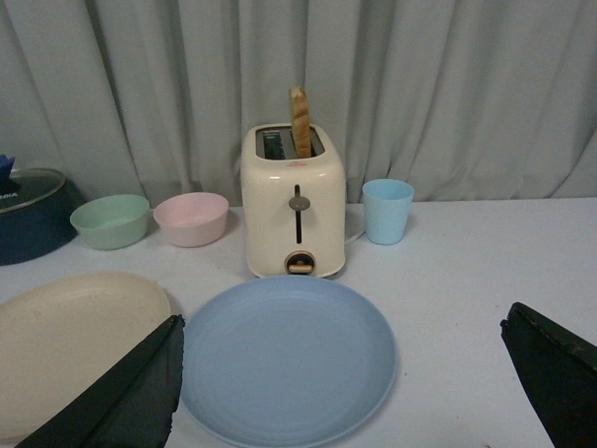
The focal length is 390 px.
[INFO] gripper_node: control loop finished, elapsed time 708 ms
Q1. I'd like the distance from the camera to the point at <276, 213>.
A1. 18.3 in.

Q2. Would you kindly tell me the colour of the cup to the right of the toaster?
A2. Light blue

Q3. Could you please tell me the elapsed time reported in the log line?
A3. The reported elapsed time is 708 ms.

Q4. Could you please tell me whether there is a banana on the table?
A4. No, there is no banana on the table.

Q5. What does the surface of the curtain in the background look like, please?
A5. Plain with vertical folds

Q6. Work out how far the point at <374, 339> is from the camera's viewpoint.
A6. 16.6 in.

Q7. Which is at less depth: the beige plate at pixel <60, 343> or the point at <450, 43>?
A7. The beige plate at pixel <60, 343>.

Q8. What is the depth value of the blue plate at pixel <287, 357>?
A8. 16.3 in.

